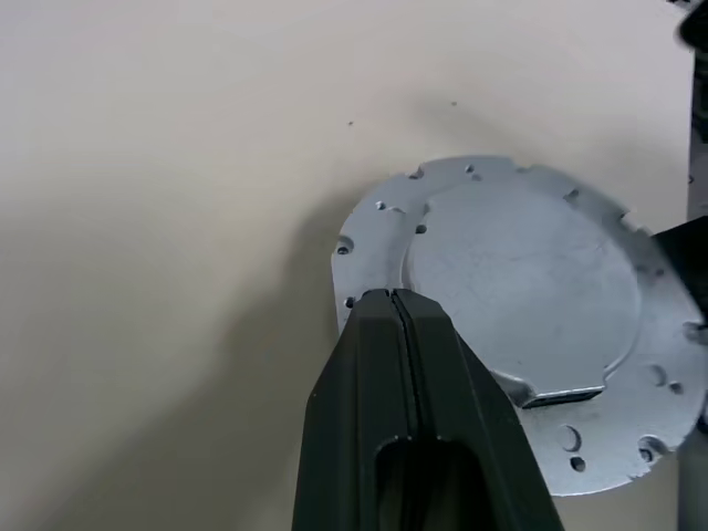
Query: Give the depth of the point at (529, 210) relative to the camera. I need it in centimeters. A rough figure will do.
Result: 12
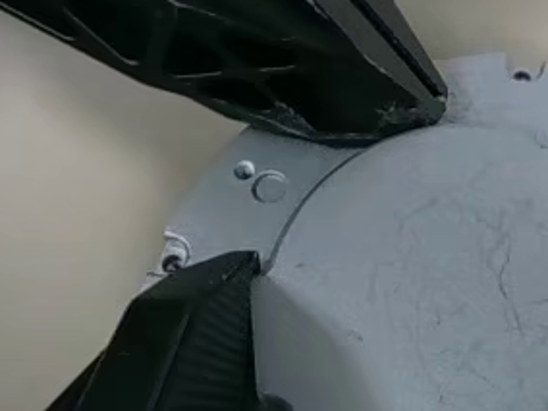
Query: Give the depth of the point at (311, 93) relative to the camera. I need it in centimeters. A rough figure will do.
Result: 10
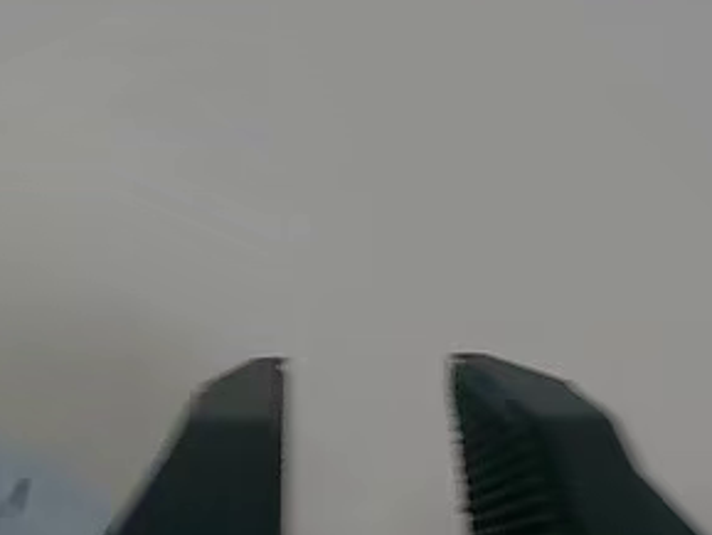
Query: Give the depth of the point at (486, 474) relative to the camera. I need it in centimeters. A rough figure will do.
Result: 9
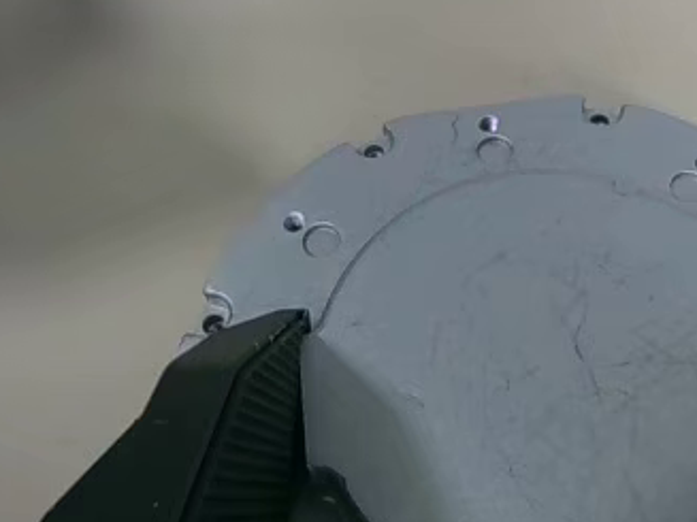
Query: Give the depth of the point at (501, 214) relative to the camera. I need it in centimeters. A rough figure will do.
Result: 10
